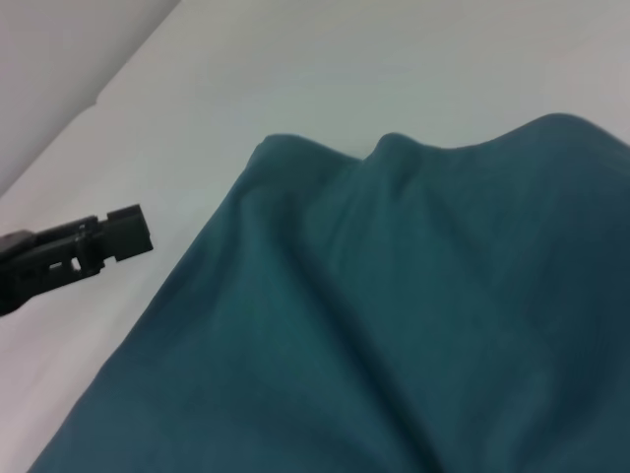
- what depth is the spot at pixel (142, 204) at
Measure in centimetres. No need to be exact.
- It's about 49 centimeters away.
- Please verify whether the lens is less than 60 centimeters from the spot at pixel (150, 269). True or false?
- true
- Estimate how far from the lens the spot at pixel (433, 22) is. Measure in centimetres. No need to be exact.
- It's 43 centimeters away.
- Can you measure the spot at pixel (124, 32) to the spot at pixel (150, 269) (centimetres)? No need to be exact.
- Straight line: 47 centimeters.
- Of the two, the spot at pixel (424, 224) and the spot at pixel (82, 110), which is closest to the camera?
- It's the spot at pixel (424, 224).
